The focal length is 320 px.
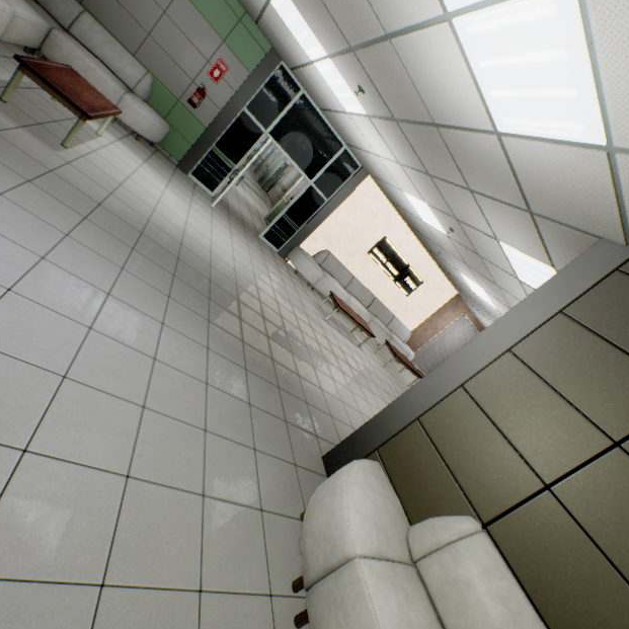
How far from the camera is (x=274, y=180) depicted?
757 inches

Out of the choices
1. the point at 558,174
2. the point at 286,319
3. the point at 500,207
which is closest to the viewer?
the point at 558,174

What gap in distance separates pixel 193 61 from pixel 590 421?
338 inches

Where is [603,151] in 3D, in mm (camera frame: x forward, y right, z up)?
(2068, 1853, 1049)

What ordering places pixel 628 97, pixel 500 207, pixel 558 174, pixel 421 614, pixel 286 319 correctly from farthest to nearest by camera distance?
1. pixel 286 319
2. pixel 500 207
3. pixel 558 174
4. pixel 421 614
5. pixel 628 97

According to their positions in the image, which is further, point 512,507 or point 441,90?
point 441,90

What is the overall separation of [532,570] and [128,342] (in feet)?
10.3

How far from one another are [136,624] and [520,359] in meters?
2.94

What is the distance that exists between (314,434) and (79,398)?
243 centimetres

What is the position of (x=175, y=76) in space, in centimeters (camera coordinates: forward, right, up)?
(669, -288, 495)

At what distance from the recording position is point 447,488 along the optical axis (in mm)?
2546

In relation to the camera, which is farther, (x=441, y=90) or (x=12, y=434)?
(x=441, y=90)

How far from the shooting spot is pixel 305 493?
2.87 metres

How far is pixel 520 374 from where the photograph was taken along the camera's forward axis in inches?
103

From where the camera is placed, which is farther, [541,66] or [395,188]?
[395,188]

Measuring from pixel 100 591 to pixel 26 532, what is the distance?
0.40m

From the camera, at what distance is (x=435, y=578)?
2080 mm

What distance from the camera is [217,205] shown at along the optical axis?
26.0 ft

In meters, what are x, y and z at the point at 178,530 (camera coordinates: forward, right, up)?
(1.83, -0.76, -1.21)

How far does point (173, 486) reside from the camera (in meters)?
1.98

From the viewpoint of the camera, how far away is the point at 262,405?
3.33 metres

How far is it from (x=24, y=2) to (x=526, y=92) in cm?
715

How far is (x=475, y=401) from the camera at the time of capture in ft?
9.01
